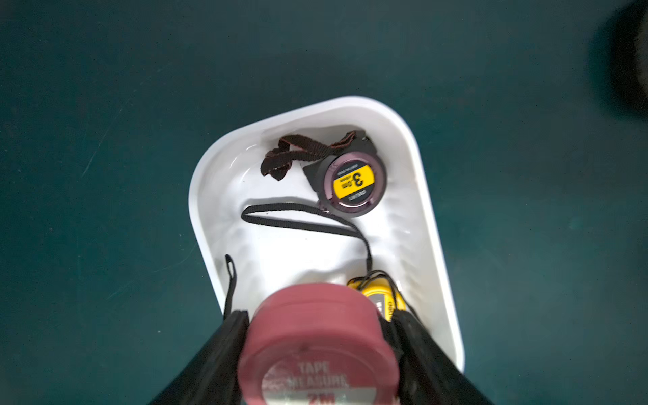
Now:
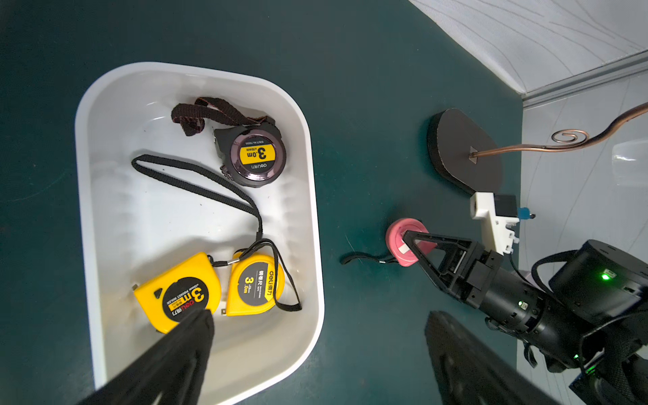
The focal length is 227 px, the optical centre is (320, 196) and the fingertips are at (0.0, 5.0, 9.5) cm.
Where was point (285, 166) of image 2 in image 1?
[387, 185]
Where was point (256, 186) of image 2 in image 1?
[357, 216]
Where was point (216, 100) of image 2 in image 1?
[296, 138]
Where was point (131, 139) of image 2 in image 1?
[235, 195]
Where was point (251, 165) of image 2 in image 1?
[348, 196]
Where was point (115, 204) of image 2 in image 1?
[240, 258]
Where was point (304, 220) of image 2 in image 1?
[418, 232]
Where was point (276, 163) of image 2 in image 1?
[377, 186]
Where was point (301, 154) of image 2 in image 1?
[404, 160]
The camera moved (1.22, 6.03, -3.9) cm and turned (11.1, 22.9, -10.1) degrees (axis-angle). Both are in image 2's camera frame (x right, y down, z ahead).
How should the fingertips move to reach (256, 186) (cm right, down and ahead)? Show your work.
Same point in image 1: (357, 216)
Lens distortion: small
Corrected for the turn = (357, 216) rotated by (-11.1, -22.9, 10.1) degrees = (256, 261)
Disparity in y = 261 − 186 = 75 px
Pixels from centre = 261 − 196 = 65 px
Depth = (focal length × move down − pixels from centre × move ahead) / disparity = (227 × 6.03 − 65 × (-3.9)) / 75 = (1368.81 − (-253.5)) / 75 = 1622.31 / 75 = 21.6 cm
Right of the camera ≈ -6.1 cm
Down from the camera ≈ -0.8 cm
From the fingertips = (right, down, depth) − fingertips = (-6.1, -0.8, 21.6) − (0.0, 5.0, 9.5) = (-6.1, -5.8, 12.1) cm
Between the fingers? no
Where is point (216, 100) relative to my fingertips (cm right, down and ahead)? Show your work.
Same point in image 1: (296, 138)
Lens distortion: small
Corrected for the turn = (296, 138) rotated by (-11.1, -22.9, 10.1) degrees = (206, 167)
Disparity in y = 167 − 100 = 67 px
Pixels from centre = 167 − 196 = -29 px
Depth = (focal length × move down − pixels from centre × move ahead) / disparity = (227 × 6.03 − (-29) × (-3.9)) / 67 = (1368.81 − 113.1) / 67 = 1255.71 / 67 = 18.7 cm
Right of the camera ≈ -8.7 cm
Down from the camera ≈ -7.4 cm
From the fingertips = (right, down, depth) − fingertips = (-8.7, -7.4, 18.7) − (0.0, 5.0, 9.5) = (-8.7, -12.4, 9.2) cm
Between the fingers? no
